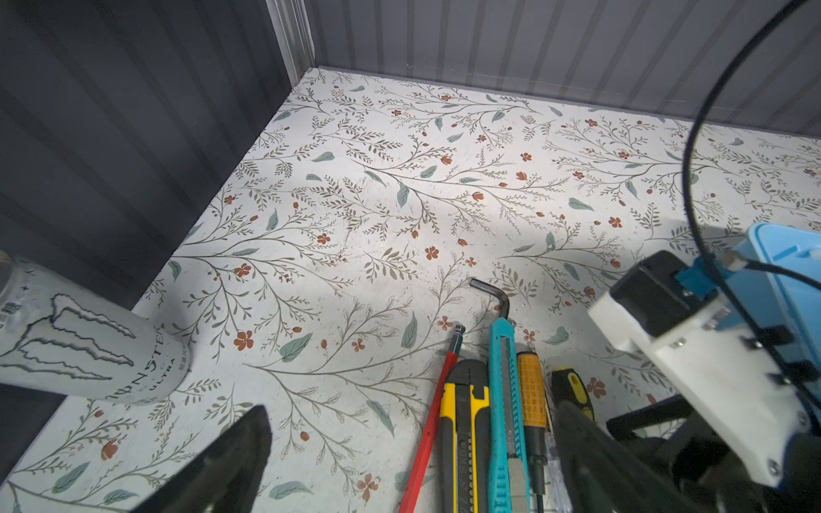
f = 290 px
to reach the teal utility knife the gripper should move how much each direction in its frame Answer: 2.9 inches to the right; 5.8 inches down; 2.3 inches forward.
